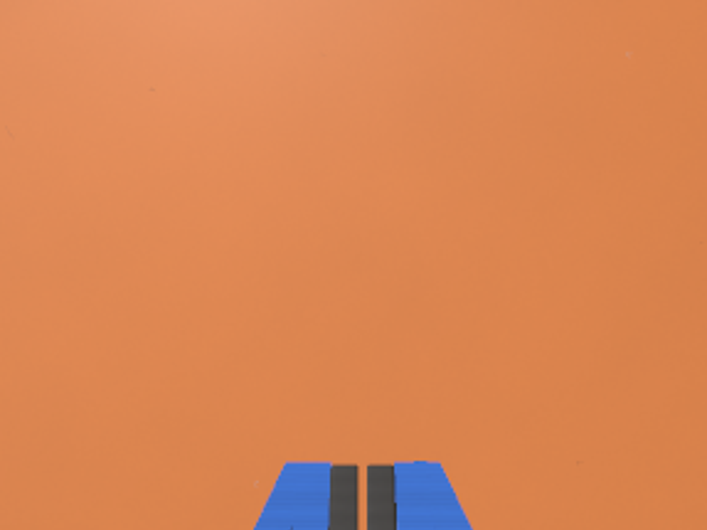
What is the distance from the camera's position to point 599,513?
0.23m

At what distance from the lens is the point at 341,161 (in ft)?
0.74

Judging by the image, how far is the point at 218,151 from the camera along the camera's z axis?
228 mm

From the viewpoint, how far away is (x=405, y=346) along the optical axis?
0.745ft

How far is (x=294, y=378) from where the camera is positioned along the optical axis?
8.98 inches

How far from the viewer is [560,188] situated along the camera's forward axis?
225 millimetres

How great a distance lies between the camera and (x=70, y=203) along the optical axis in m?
0.23

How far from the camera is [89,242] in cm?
22.9
